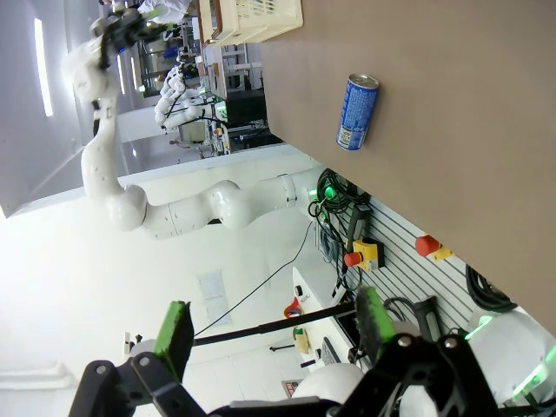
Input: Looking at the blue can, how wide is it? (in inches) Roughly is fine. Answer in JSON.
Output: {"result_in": 2}
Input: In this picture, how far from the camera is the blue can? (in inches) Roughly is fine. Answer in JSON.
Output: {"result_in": 18}
